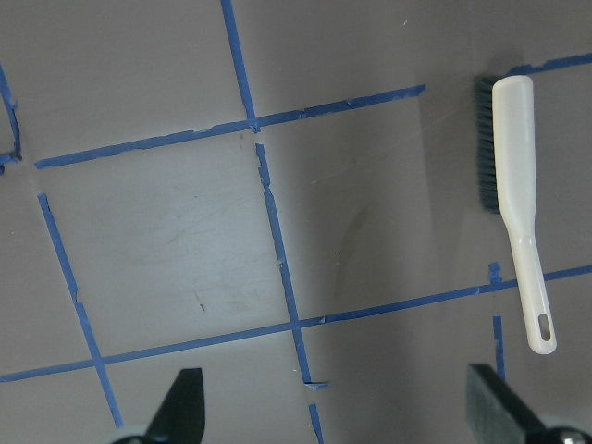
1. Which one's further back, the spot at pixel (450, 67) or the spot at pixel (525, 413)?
spot at pixel (450, 67)
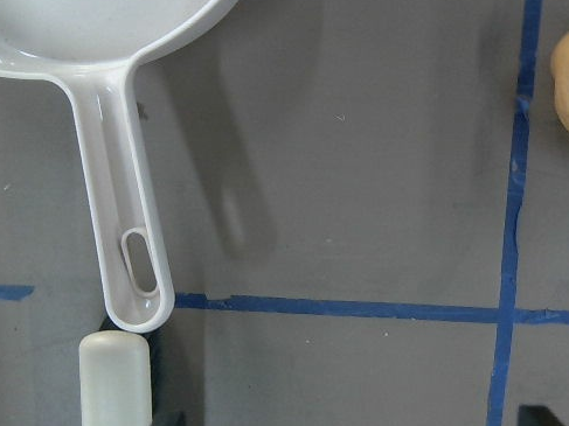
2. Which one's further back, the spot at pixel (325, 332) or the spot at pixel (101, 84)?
spot at pixel (325, 332)
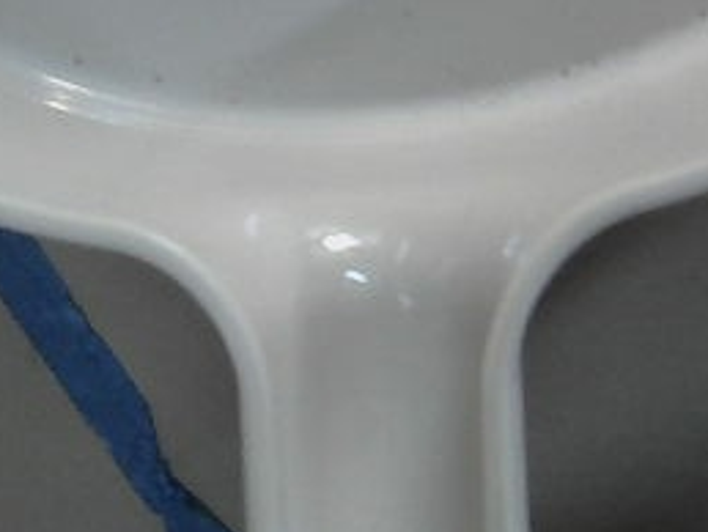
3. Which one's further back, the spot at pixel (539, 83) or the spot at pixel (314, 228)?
spot at pixel (539, 83)
